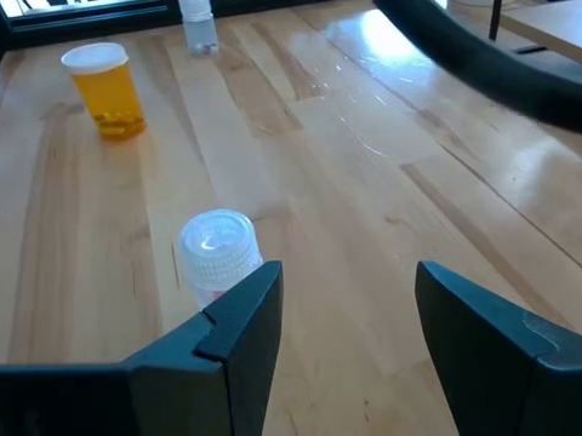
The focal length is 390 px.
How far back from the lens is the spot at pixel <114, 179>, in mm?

I'd say 311 millimeters.

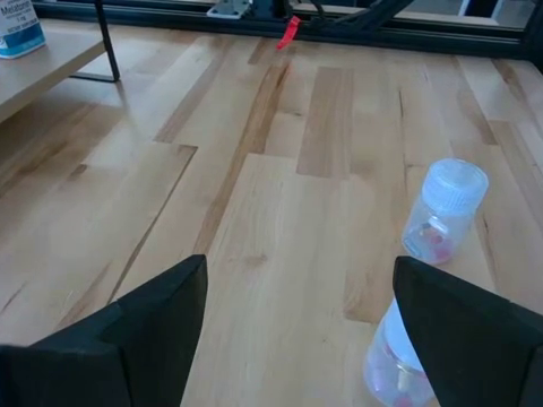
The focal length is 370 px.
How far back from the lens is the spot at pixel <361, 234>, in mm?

I'd say 305 millimeters.

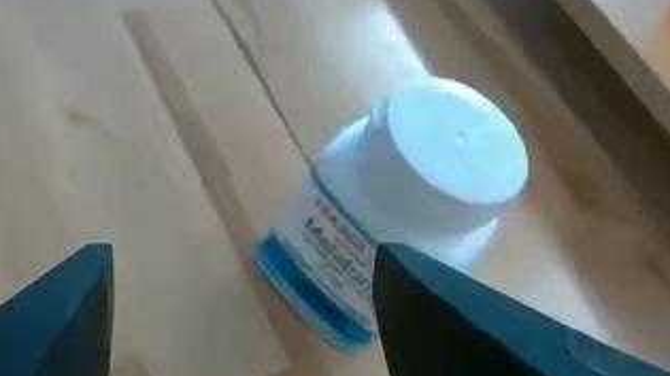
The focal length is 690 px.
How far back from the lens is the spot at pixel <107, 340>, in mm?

I'd say 92 millimeters.

